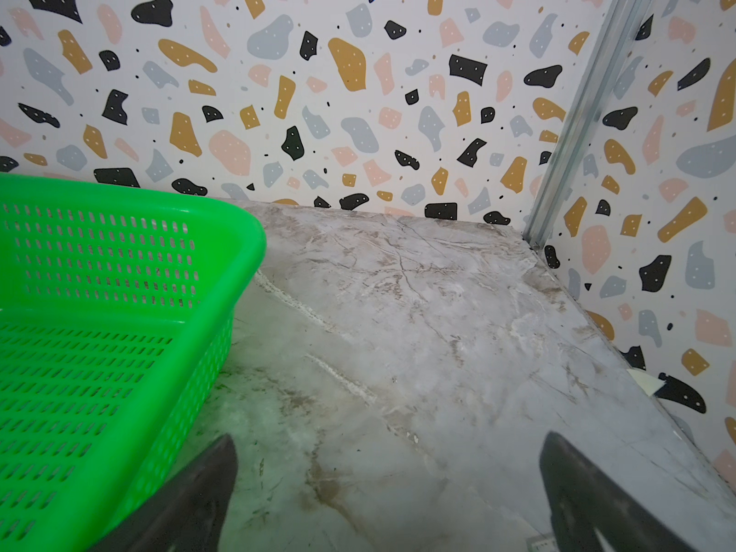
range to pixel (569, 454): 0.078 m
pixel (373, 340)–pixel (628, 43) distance: 0.474 m
pixel (591, 71)/pixel (656, 275) farther from lens: pixel (591, 71)
pixel (373, 340) depth value: 0.279 m
